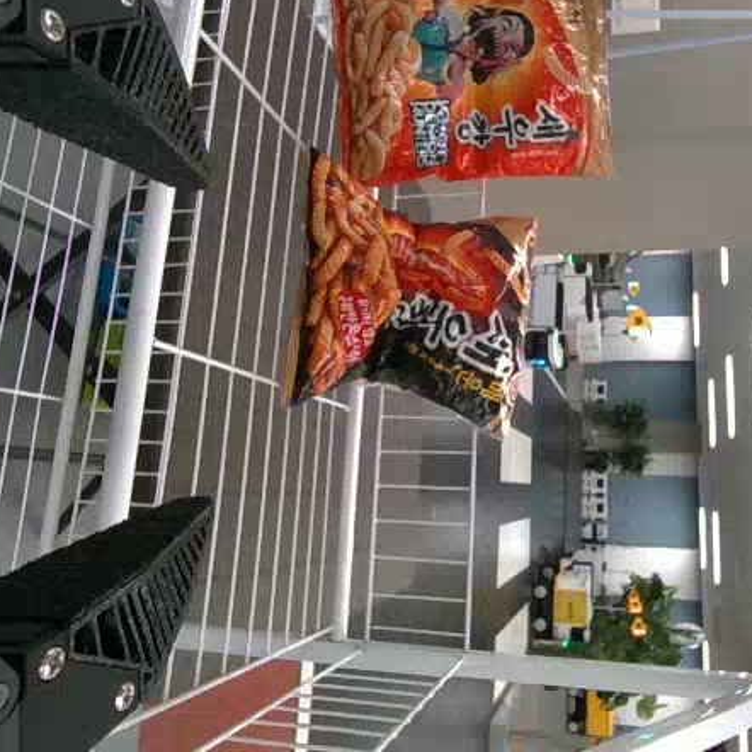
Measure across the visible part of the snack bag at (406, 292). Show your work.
Actual span ≈ 15.2 cm
Edge pixels: (306, 276), (525, 313)
Apparent span = √((525 - 306)² + (313 - 276)²) = 222 px
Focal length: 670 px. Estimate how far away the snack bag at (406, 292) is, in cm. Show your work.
Depth = focal length × actual span / apparent span = 670 × 15.2 / 222 = 45.9 cm
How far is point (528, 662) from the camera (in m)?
0.461
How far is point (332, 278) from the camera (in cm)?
43.0
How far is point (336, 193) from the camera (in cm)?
44.8
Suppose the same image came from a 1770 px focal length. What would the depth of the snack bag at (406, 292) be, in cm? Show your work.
Depth = focal length × actual span / apparent span = 1770 × 15.2 / 222 = 121.2 cm
